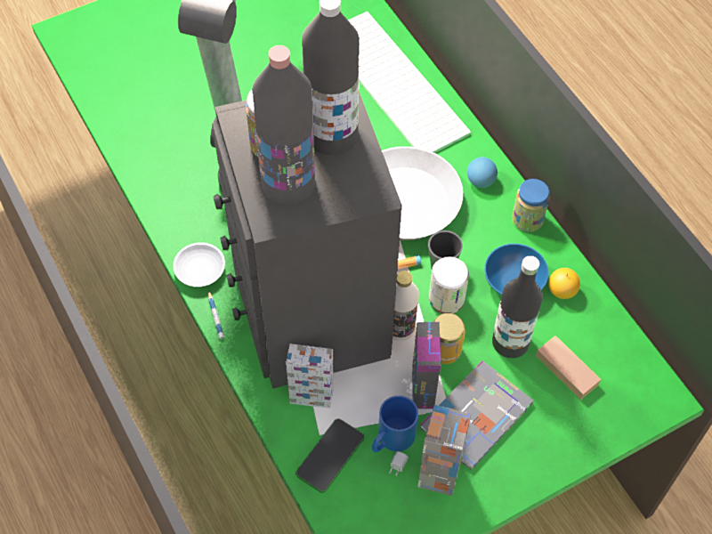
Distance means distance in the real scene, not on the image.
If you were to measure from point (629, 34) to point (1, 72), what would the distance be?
194.9cm

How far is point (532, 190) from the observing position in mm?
2424

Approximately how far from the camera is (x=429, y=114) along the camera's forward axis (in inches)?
104.18

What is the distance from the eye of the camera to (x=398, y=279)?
2.203 m

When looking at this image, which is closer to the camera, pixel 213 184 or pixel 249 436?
pixel 213 184

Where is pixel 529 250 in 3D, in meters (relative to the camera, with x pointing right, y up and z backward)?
(0.362, 0.034, -2.429)

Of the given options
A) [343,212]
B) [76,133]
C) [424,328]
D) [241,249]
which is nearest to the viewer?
[343,212]

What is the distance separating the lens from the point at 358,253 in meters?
1.964

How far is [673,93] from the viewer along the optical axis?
3.535 m

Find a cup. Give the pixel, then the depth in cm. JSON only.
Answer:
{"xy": [444, 246], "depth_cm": 243.2}

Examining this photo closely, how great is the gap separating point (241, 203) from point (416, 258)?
62.4 centimetres

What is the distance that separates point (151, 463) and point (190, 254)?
595mm

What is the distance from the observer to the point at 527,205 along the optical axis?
2423 millimetres

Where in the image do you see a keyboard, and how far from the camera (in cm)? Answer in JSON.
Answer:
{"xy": [404, 91], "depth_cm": 268.2}

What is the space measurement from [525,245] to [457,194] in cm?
19.1

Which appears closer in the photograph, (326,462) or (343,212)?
(343,212)

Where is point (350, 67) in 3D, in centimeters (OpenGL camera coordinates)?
(-0.9, 30.4, -177.4)

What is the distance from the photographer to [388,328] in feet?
7.306

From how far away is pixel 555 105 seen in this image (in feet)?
7.721
